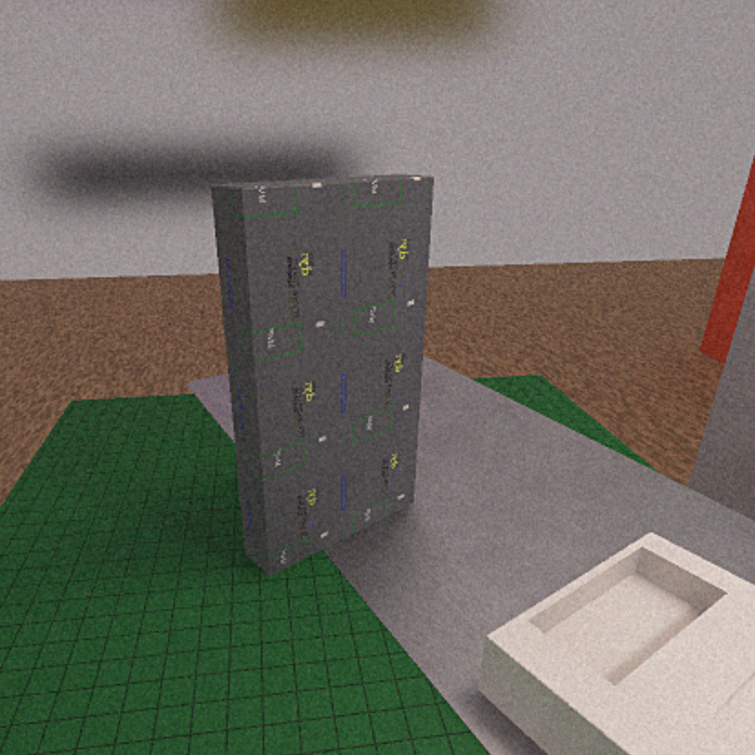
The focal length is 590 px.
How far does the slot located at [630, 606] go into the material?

0.02 m

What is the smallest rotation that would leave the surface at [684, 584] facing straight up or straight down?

90 deg

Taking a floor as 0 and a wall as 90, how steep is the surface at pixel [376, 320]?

90 deg

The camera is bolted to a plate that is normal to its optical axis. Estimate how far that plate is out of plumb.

22 deg

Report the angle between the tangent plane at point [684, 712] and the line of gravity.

90 deg

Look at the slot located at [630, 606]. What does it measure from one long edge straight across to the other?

0.05 m

